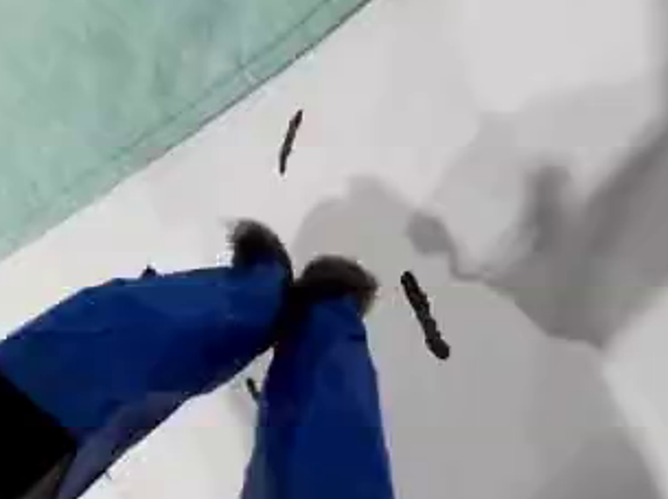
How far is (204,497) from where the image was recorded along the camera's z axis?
0.210 metres

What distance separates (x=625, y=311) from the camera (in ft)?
0.550

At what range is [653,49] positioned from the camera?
0.165 metres

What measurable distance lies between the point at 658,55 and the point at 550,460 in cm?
6.4

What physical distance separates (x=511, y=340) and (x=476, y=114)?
0.123ft

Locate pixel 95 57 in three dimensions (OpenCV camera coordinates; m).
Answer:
(-0.048, -0.038, 0.220)

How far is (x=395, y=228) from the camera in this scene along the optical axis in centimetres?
18.8

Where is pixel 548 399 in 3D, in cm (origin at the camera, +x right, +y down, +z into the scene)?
(3.5, 2.4, 17.4)

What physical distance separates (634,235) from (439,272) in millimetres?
33

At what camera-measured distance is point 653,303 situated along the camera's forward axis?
0.543 feet

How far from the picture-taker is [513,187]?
177 mm

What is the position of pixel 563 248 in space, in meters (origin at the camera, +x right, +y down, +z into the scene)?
(0.036, 0.000, 0.173)

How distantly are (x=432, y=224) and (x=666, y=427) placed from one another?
5.0 cm

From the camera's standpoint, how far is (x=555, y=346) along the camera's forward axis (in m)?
0.174

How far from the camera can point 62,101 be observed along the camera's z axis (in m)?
0.225

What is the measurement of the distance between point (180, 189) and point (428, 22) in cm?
5.9

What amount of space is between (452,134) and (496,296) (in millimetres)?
28

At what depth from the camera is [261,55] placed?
0.200m
